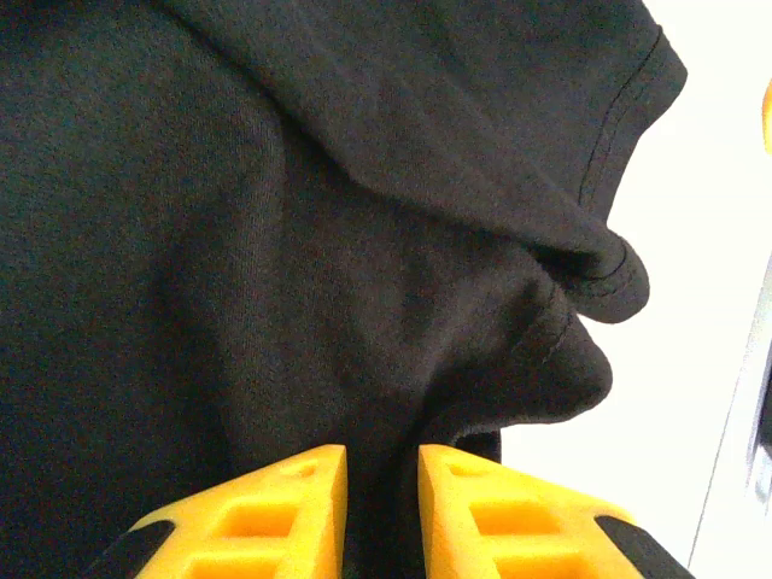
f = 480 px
distance left right from fingers to the black cloth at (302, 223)? Give it in inches.
left 0.6
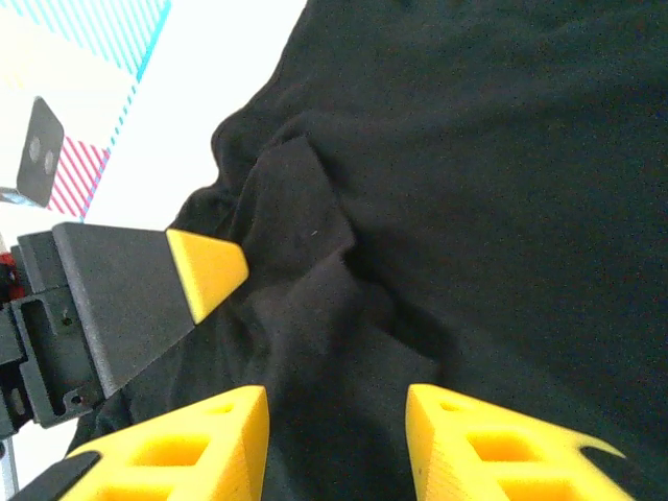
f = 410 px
distance left right from fingers to the black cloth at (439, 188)? Give it in inches.
right 1.6
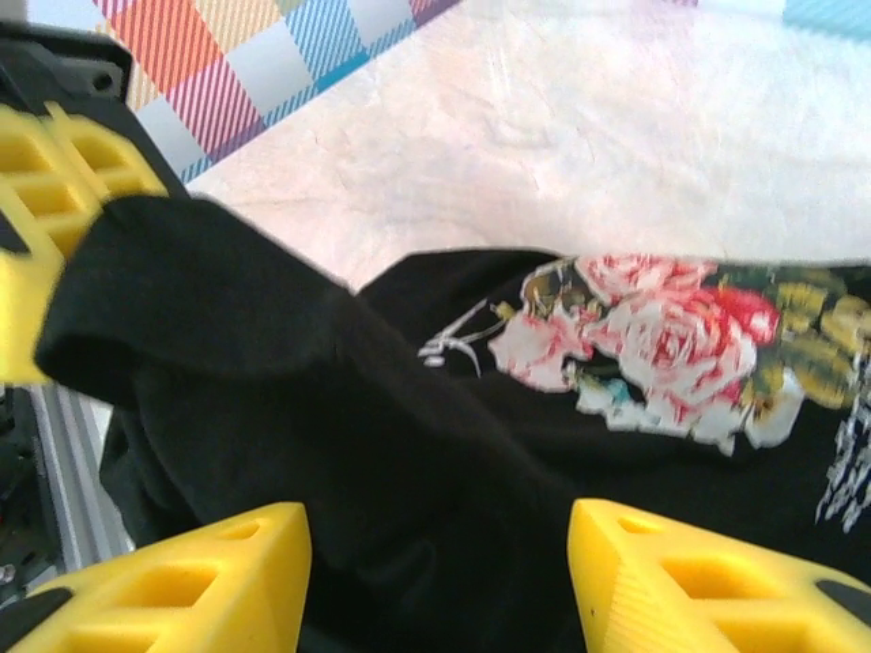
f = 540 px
distance left right from fingers to the t-shirt at (192, 313)? Give it in inches.
left 1.8
